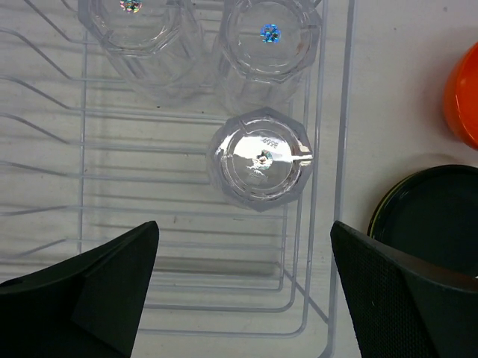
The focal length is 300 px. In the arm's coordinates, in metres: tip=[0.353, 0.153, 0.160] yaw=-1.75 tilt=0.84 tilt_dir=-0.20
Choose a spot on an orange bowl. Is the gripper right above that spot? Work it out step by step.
Orange bowl: at (453, 100)
Spot straight below the gripper: (241, 208)
Gap right in the picture ≈ 0.180 m
Gap up in the picture ≈ 0.085 m
Picture right, in the arm's axes = (cos(yaw), sin(yaw)) = (cos(-1.75), sin(-1.75)) = (-0.178, -0.984)
Picture up, in the arm's axes = (-sin(yaw), cos(yaw)) = (0.984, -0.178)
Move = gap right · picture right + gap up · picture up = 0.180 · (-0.178, -0.984) + 0.085 · (0.984, -0.178) = (0.052, -0.192) m
Goal = tip + move = (0.353, 0.153) + (0.052, -0.192) = (0.405, -0.039) m
Distance to move = √(0.052² + (-0.192)²) = 0.199 m
Lined up (within 0.02 m)? 0.199 ≥ 0.02, so no
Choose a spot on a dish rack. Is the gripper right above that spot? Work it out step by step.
Dish rack: at (97, 163)
Spot straight below the gripper: (241, 208)
Gap right in the picture ≈ -0.141 m
Gap up in the picture ≈ 0.032 m
Picture right, in the arm's axes = (cos(yaw), sin(yaw)) = (cos(-1.75), sin(-1.75)) = (-0.178, -0.984)
Picture up, in the arm's axes = (-sin(yaw), cos(yaw)) = (0.984, -0.178)
Move = gap right · picture right + gap up · picture up = -0.141 · (-0.178, -0.984) + 0.032 · (0.984, -0.178) = (0.057, 0.133) m
Goal = tip + move = (0.353, 0.153) + (0.057, 0.133) = (0.410, 0.286) m
Distance to move = √(0.057² + 0.133²) = 0.145 m
Lined up (within 0.02 m)? 0.145 ≥ 0.02, so no
